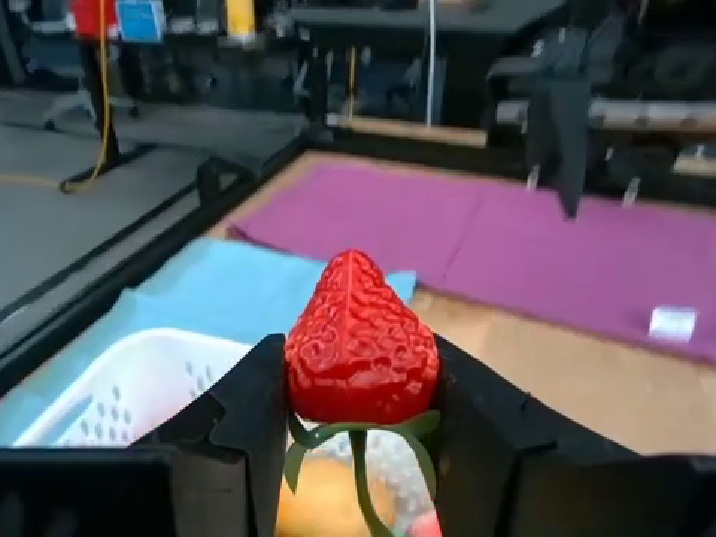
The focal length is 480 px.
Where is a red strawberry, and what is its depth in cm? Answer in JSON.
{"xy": [361, 360], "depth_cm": 8.4}
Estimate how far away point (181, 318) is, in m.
0.386
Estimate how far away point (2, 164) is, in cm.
303.4
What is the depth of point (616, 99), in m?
0.262
